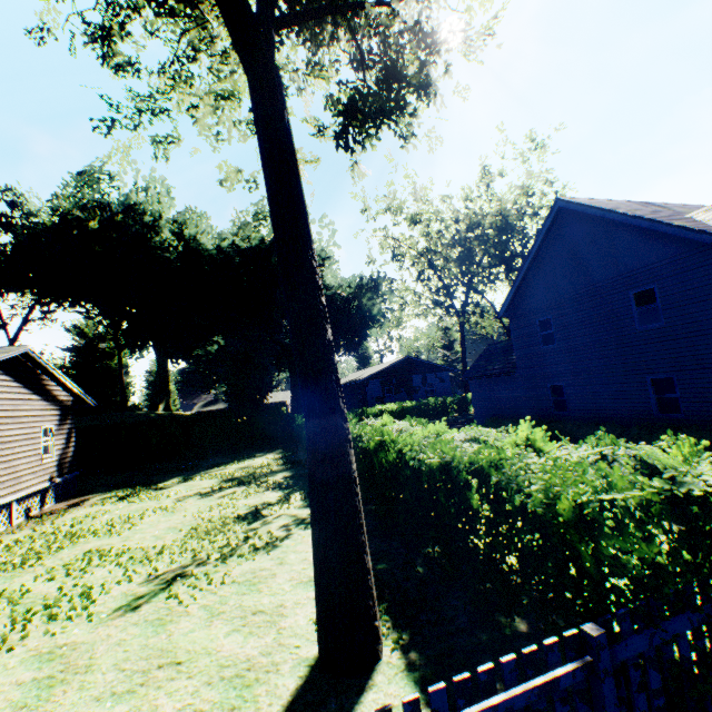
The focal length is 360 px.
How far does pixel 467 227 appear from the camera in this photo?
36.1 meters

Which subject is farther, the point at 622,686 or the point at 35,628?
the point at 35,628

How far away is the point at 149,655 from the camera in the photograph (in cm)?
504

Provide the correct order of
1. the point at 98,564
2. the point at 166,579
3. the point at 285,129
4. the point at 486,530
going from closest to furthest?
the point at 486,530
the point at 285,129
the point at 166,579
the point at 98,564

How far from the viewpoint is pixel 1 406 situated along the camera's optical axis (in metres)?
13.1

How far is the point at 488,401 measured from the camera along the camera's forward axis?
23859mm

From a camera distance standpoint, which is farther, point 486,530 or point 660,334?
point 660,334

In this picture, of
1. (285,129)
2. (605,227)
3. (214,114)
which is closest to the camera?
(285,129)

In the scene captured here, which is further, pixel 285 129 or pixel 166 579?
pixel 166 579

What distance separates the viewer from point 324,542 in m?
4.52

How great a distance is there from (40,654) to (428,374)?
123ft

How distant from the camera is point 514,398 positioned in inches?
848

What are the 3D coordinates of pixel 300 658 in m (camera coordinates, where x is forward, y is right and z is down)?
(4.64, -0.72, 3.93)

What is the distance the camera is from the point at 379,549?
754 centimetres

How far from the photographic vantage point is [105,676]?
186 inches

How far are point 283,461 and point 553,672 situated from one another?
1856 cm

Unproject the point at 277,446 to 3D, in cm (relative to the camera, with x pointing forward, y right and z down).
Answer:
(2614, -576, 666)

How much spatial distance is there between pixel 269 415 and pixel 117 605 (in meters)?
22.4

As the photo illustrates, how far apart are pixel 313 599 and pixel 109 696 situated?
9.20 ft

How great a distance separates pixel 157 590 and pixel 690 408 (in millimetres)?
17371

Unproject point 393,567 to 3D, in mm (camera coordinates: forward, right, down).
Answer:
(6672, 698, 3972)

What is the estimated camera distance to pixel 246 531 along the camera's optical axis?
941 centimetres

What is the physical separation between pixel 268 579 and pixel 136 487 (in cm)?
1401
